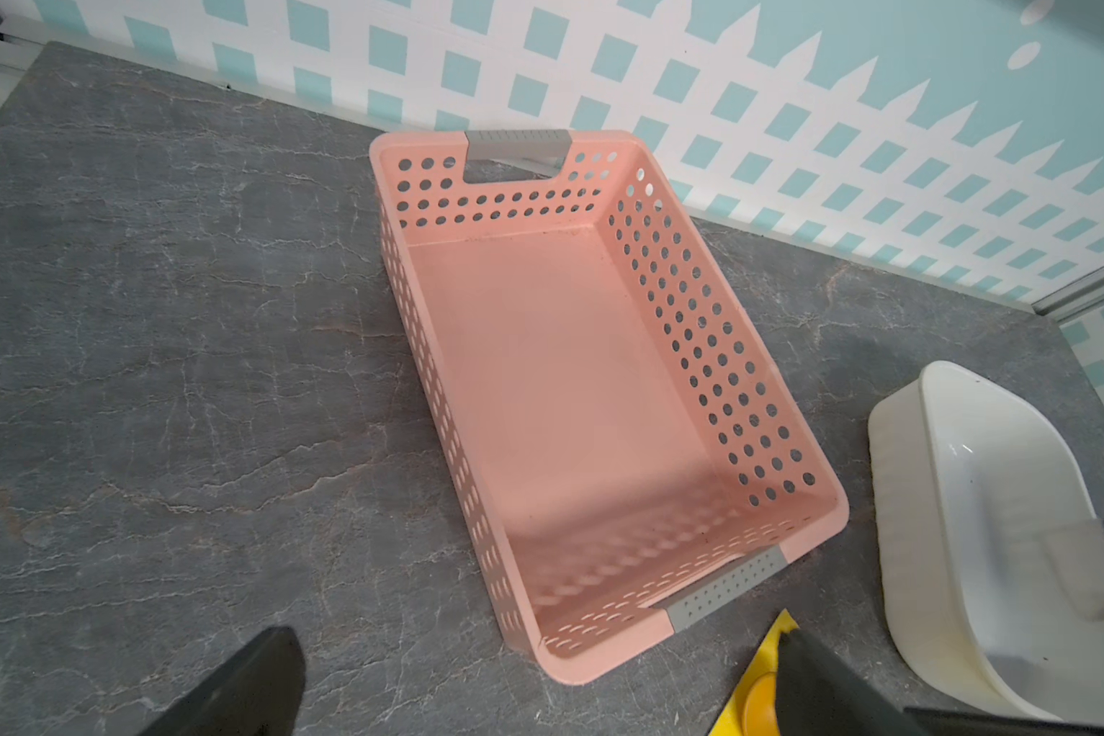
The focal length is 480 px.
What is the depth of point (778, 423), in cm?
31.1
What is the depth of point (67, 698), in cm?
21.1
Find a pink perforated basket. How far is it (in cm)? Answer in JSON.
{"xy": [642, 474], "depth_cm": 34.2}
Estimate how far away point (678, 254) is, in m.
0.360
